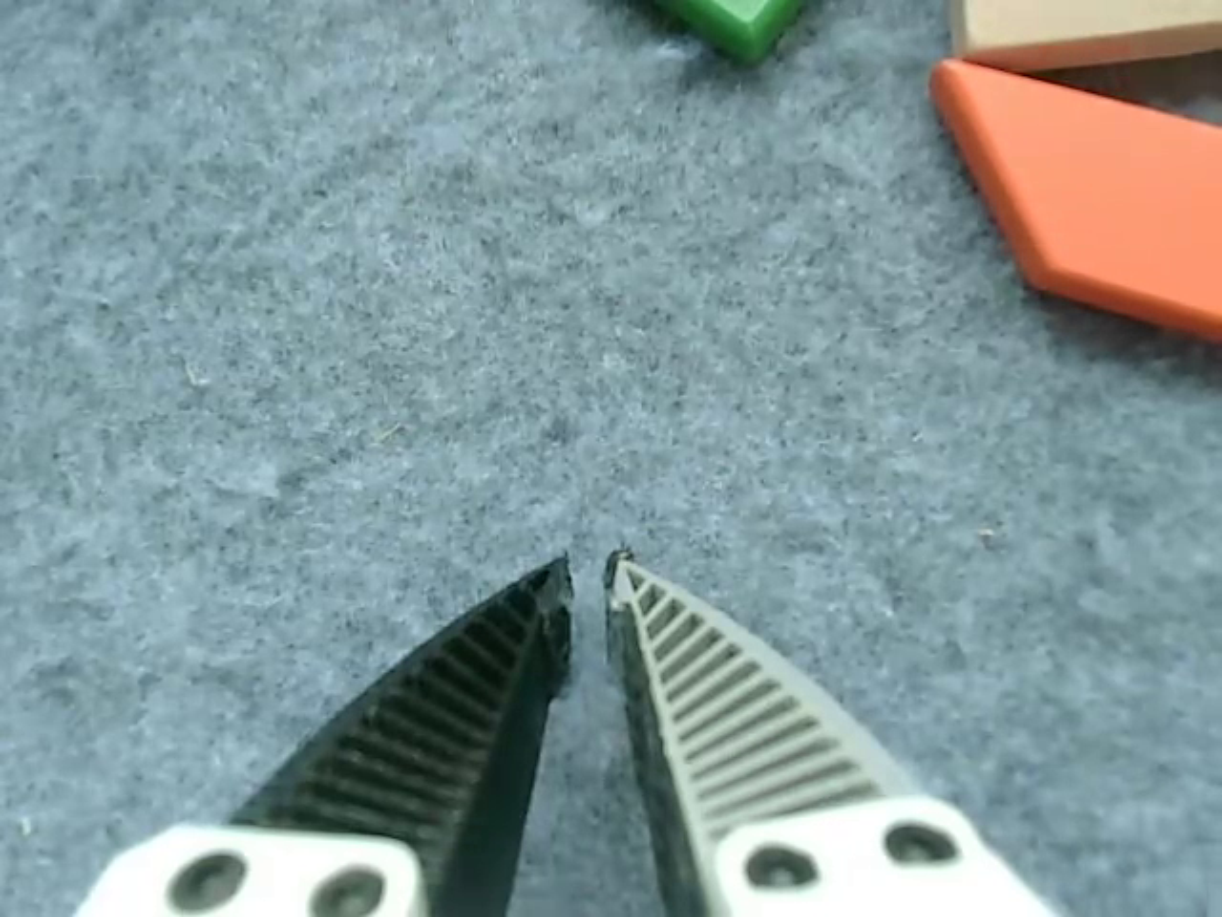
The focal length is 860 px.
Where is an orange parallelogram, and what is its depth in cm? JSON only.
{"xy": [1100, 190], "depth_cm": 11.3}
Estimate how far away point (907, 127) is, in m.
0.127
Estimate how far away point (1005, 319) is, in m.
0.123
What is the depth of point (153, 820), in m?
0.144
